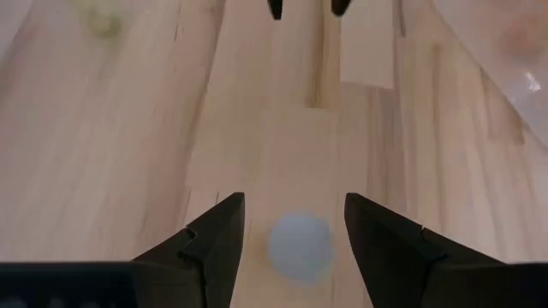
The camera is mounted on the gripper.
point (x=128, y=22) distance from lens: 21 centimeters
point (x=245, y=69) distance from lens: 20 centimeters
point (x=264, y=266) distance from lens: 16 centimeters
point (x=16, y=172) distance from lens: 16 centimeters
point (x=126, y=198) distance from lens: 16 centimeters
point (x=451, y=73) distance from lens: 21 centimeters
